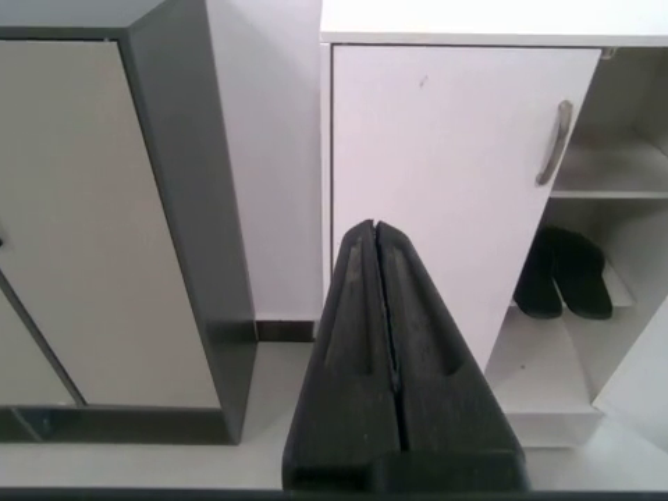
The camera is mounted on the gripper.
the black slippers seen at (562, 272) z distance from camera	0.677 meters.
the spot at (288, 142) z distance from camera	0.699 meters.
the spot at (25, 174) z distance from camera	0.458 meters.
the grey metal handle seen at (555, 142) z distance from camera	0.414 meters.
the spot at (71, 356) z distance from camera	0.655 meters.
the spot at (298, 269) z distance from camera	0.868 meters.
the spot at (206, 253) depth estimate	0.601 meters.
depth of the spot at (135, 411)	0.757 meters.
